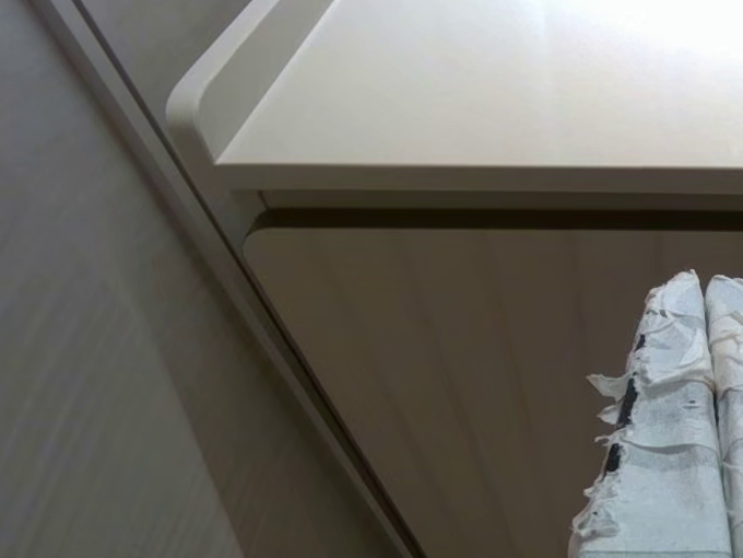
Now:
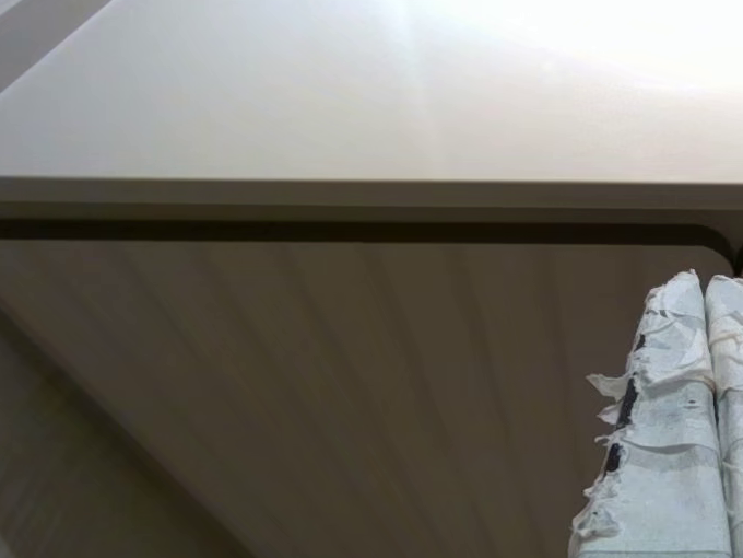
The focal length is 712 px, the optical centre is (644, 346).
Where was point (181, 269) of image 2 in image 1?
[454, 258]
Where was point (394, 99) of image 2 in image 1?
[671, 89]
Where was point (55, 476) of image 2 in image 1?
[265, 467]
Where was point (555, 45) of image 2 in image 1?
out of view
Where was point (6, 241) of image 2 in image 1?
[288, 230]
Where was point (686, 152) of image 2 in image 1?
out of view
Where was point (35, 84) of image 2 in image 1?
[300, 76]
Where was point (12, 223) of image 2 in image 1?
[290, 213]
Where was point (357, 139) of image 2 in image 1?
[650, 128]
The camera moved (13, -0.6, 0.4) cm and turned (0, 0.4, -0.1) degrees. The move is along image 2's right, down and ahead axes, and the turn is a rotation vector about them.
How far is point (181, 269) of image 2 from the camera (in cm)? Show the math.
In image 1: (454, 258)
Lens distortion: small
Without the rotation = (454, 258) rotated by (0, -0.4, 0.1) degrees = (449, 257)
Parallax in x = 449 - 181 = 268 px
Pixels from centre = 449 - 644 = -195 px
Depth = (focal length * move right - pixels from centre * move ahead) / parallax = (712 * 13 - (-195) * 0.4) / 268 = (9256 - (-78)) / 268 = 9334 / 268 = 34.8 cm
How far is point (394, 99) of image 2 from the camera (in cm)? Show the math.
In image 1: (671, 89)
Lens distortion: small
Without the rotation = (671, 89) rotated by (0, -0.4, 0.1) degrees = (666, 89)
Parallax in x = 666 - 394 = 272 px
Pixels from centre = 666 - 644 = 22 px
Depth = (focal length * move right - pixels from centre * move ahead) / parallax = (712 * 13 - 22 * 0.4) / 272 = (9256 - 8.8) / 272 = 9247.2 / 272 = 34.0 cm
